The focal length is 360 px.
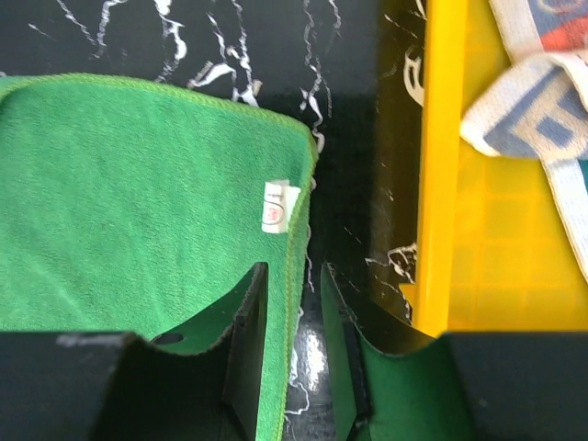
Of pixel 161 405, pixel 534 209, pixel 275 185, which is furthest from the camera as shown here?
pixel 534 209

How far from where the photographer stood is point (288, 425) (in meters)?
0.230

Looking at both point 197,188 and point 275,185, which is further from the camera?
point 197,188

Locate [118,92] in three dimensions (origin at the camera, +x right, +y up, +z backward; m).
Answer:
(-0.097, 0.072, -0.194)

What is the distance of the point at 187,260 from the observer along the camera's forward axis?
21.1 cm

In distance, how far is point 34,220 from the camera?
21.0cm

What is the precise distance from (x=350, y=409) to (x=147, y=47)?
0.202 meters

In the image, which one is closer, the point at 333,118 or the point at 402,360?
the point at 402,360

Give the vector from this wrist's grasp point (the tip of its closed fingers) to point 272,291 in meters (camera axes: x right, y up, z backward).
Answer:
(-0.013, -0.020, -0.063)

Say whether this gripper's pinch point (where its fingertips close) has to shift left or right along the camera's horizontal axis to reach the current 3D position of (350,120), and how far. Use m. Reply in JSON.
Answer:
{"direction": "right", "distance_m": 0.030}

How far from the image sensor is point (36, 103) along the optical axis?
19.8 cm

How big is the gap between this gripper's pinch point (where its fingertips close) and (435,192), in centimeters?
6.5

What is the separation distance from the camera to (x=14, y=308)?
221 millimetres

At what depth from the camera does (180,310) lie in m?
0.217

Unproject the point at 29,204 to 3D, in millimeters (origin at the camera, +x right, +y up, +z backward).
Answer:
(-157, 12, -209)

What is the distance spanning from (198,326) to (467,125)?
16.8 centimetres

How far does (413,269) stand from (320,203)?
0.067m

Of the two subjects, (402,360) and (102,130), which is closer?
(402,360)

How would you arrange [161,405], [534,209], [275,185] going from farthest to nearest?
[534,209] → [275,185] → [161,405]

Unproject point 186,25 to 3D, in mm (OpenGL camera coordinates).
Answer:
(-59, 106, -190)

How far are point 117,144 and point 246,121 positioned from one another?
0.075 meters

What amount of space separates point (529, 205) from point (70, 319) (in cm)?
27.9

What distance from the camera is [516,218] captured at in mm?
198

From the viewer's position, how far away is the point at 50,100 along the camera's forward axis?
0.197m

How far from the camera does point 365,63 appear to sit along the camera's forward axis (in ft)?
0.624

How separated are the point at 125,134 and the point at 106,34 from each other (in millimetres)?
53

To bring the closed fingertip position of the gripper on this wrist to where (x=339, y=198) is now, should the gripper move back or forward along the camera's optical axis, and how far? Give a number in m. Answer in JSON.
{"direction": "forward", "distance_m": 0.054}
